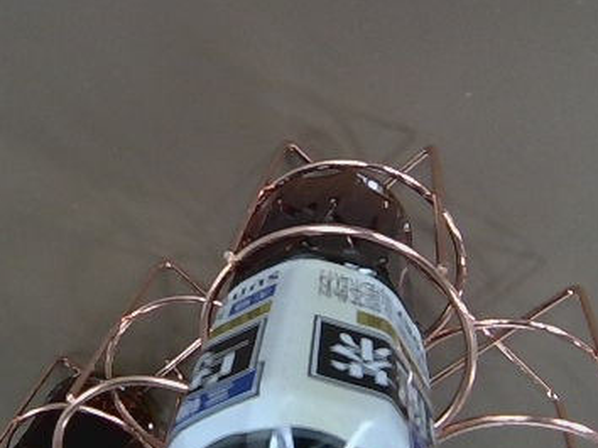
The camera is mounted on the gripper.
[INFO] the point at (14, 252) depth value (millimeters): 381
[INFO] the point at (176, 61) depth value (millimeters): 331
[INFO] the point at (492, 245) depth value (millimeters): 365
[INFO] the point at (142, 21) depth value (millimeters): 323
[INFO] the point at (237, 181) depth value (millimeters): 356
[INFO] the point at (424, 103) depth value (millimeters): 335
